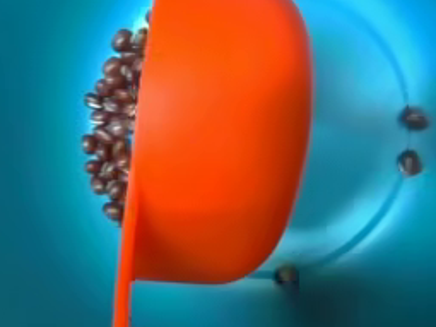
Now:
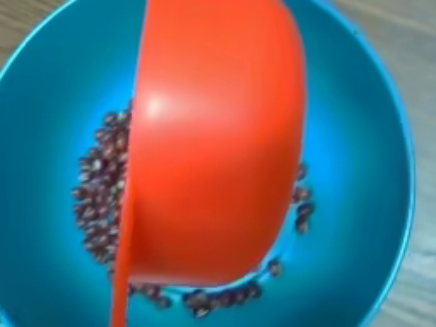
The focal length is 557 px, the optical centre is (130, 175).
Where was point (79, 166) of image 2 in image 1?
[88, 106]
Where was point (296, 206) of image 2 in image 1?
[402, 130]
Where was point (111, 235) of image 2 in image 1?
hidden
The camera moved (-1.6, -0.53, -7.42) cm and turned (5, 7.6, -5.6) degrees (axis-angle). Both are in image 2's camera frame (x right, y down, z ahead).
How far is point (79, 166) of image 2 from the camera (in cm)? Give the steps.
In image 1: (88, 106)
Lens distortion: small
Without the rotation = (88, 106) rotated by (-5, -7.6, 5.6) degrees = (18, 147)
Parallax in x = 18 - 79 = -61 px
Pixels from centre = 18 - 130 = -112 px
Depth = (focal length * move right - pixels from centre * move ahead) / parallax = (557 * (-1.6) - (-112) * (-7.42)) / (-61) = (-891.2 - 831.04) / (-61) = -1722.24 / (-61) = 28.2 cm
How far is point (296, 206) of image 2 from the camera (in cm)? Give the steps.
In image 1: (402, 130)
Lens distortion: small
Without the rotation = (402, 130) rotated by (-5, -7.6, 5.6) degrees = (316, 202)
Parallax in x = 316 - 296 = 20 px
Pixels from centre = 316 - 130 = 186 px
Depth = (focal length * move right - pixels from centre * move ahead) / parallax = (557 * (-1.6) - 186 * (-7.42)) / 20 = (-891.2 - (-1380.12)) / 20 = 488.92 / 20 = 24.4 cm
